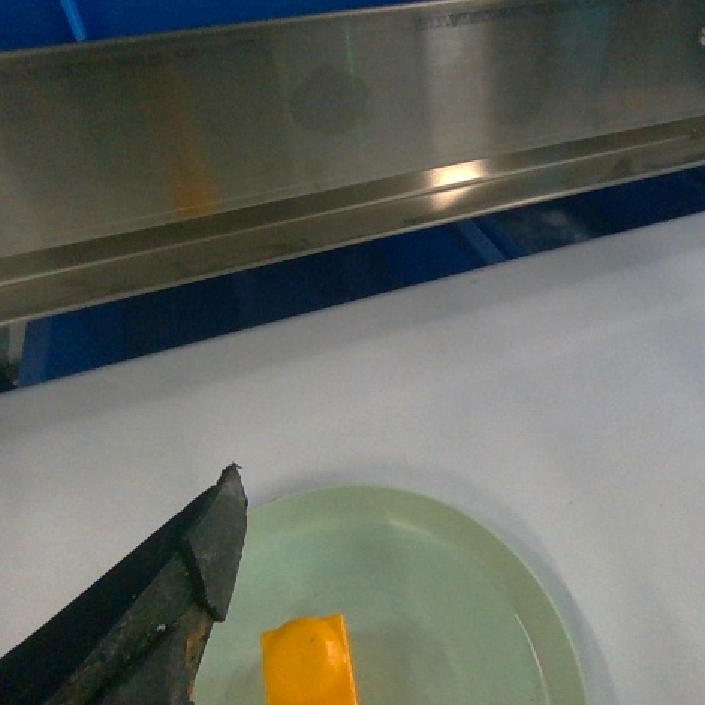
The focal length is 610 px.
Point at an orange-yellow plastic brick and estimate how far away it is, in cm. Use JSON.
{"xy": [310, 665], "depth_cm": 19.1}
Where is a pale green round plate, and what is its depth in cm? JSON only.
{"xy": [467, 586], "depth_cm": 26.5}
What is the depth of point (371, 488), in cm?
27.5
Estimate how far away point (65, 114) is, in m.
0.203
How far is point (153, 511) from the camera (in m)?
0.283
